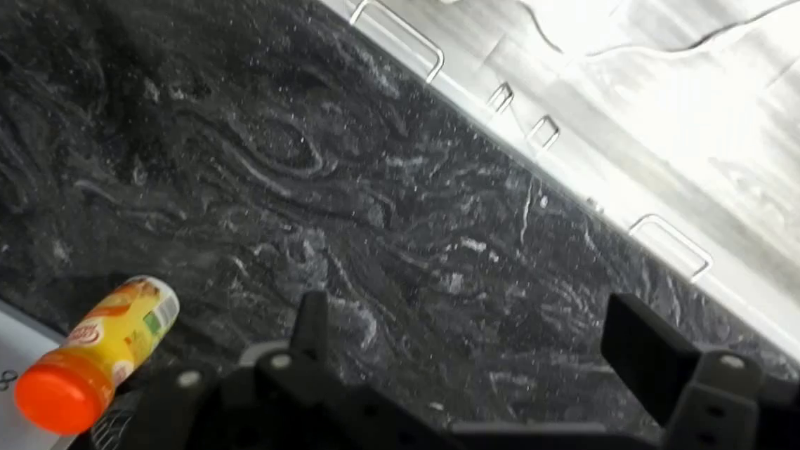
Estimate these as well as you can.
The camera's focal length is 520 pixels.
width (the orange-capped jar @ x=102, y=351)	2.5 in.
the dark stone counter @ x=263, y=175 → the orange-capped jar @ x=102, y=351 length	8.1 in.
